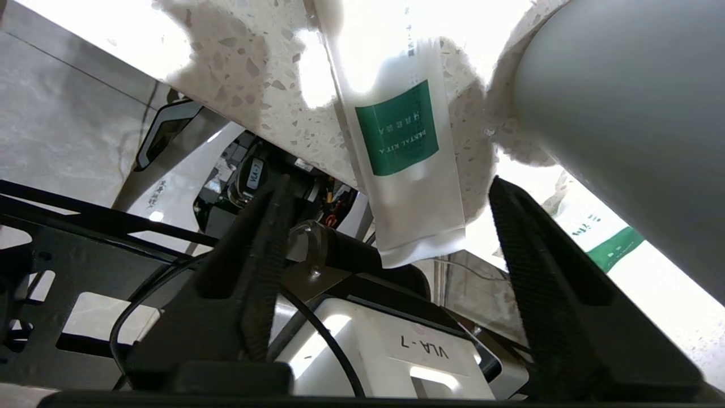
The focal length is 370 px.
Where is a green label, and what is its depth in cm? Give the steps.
Pixel: (402, 130)
Endpoints: (364, 139), (433, 120)
Span in pixels = √((433 − 364)² + (139 − 120)²) = 72 px
Actual span ≈ 2.6 cm
Distance = focal length × actual span / span in pixels = 370 × 2.6 / 72 = 13.4 cm
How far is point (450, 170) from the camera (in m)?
0.152
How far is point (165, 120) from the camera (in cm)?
71.7
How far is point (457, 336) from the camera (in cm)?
38.8
